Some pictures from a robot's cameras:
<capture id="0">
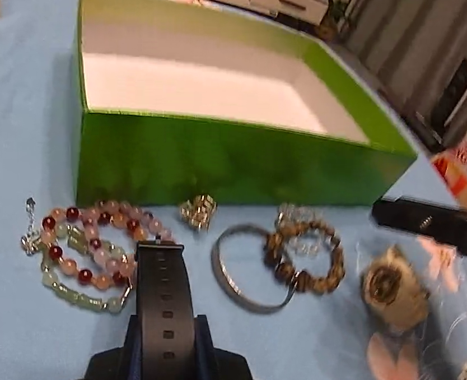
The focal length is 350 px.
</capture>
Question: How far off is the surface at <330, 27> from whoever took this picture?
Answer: 249.2 cm

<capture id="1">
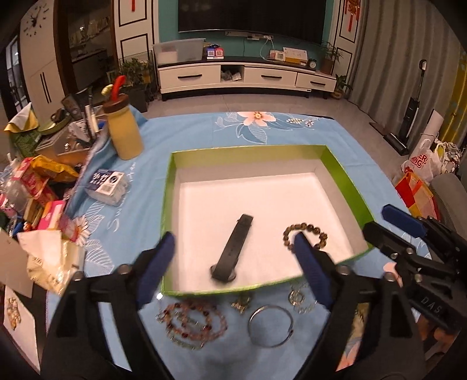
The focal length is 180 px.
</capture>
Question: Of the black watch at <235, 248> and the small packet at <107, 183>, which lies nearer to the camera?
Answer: the black watch

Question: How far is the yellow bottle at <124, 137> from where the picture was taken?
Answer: 32.4 cm

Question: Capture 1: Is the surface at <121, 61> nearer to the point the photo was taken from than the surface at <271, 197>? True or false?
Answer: false

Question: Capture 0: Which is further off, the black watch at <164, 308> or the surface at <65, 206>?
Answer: the surface at <65, 206>

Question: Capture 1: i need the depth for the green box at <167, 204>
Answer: 21.4 cm

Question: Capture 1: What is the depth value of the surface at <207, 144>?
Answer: 40.0 cm

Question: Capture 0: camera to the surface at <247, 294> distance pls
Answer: 20.4 cm

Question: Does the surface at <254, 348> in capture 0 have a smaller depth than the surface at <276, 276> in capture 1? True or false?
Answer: true

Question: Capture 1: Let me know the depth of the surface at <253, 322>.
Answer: 17.4 cm

